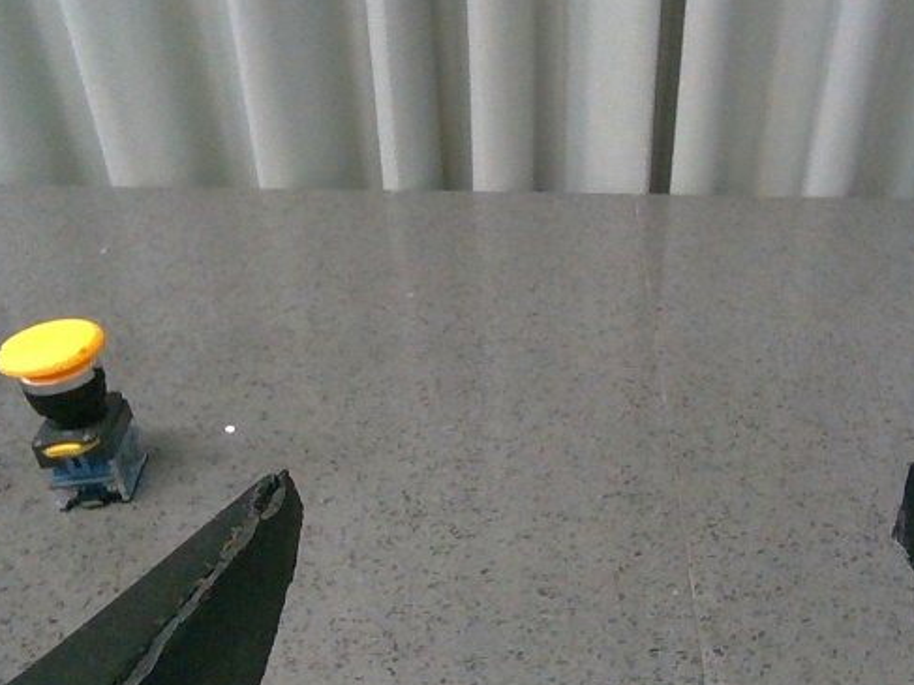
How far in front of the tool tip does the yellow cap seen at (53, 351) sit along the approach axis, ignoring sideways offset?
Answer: around 17 cm
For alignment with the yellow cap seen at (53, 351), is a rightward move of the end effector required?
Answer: nope
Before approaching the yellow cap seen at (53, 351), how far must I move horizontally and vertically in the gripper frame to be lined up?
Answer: left by 19 cm, down by 9 cm
